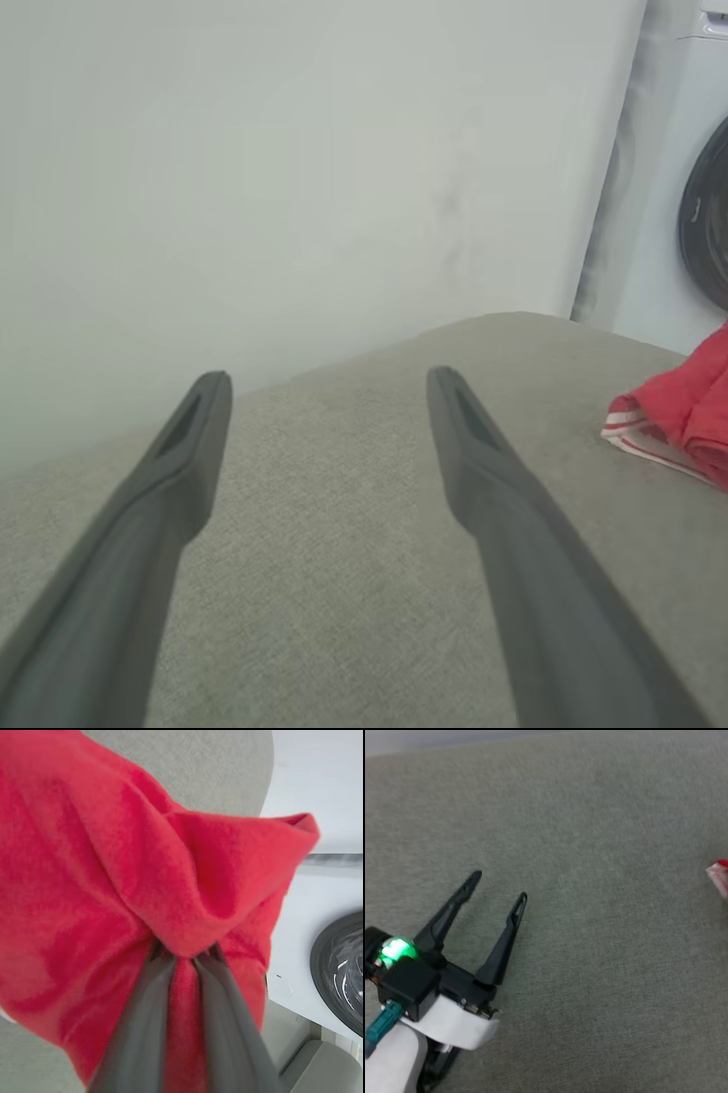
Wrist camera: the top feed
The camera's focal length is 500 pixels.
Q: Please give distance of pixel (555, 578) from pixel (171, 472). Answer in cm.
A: Around 5.8 cm.
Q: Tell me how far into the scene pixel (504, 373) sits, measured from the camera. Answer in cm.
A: Looks like 45.7 cm.
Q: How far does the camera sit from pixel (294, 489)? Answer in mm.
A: 293 mm or so.
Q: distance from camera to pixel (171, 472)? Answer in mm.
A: Pixel (171, 472) sits about 79 mm away.
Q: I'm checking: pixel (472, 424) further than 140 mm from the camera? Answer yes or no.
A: no
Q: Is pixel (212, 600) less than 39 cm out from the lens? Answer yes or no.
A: yes
